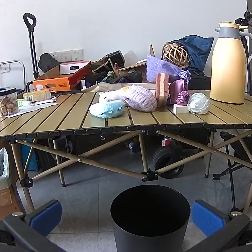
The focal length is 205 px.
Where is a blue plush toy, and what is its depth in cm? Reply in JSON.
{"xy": [107, 108], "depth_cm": 49.4}
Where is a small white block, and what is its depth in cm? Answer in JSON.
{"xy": [180, 108], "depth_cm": 53.7}
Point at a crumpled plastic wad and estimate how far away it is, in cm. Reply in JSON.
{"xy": [199, 102], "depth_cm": 51.2}
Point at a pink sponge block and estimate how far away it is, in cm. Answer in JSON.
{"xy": [162, 88], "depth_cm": 52.4}
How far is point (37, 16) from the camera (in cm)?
117.7
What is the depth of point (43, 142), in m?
1.115
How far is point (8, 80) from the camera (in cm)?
133.8
